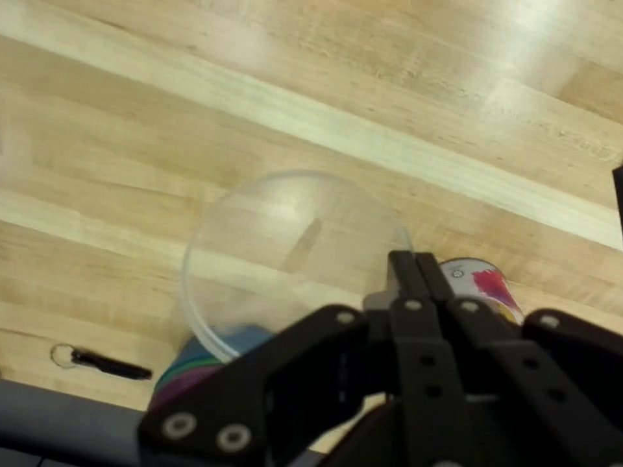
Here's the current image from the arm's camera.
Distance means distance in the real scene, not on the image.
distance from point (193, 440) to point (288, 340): 0.033 m.
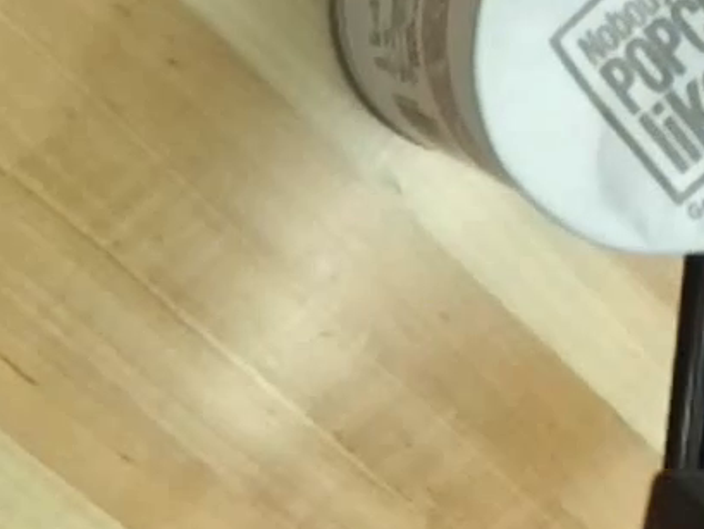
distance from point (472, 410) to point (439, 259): 0.042 m.
